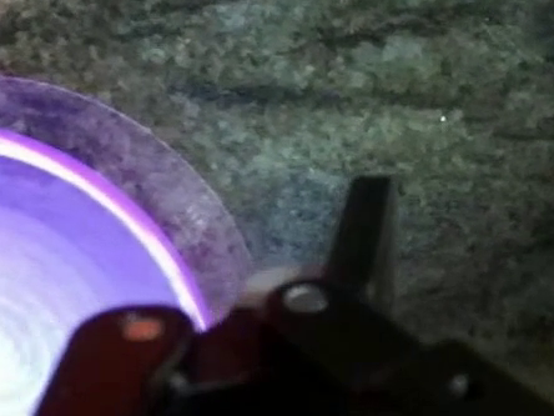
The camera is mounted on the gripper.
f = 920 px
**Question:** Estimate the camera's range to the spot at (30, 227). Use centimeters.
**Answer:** 33.0cm

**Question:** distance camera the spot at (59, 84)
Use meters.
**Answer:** 0.309m

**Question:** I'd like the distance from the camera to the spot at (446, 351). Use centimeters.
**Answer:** 9.7cm

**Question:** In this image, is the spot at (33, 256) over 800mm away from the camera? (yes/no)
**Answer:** No

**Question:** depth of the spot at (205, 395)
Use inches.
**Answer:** 4.5in

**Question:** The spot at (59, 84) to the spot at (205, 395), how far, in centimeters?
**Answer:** 21.3cm

